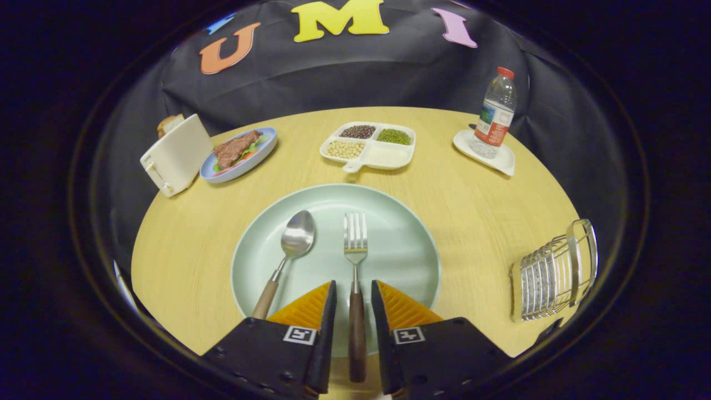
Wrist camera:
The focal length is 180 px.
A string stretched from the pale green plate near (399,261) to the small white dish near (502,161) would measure thirty-two centimetres.
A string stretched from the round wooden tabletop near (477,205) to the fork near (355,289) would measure twenty centimetres.
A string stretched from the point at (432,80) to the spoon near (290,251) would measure seventy-eight centimetres.
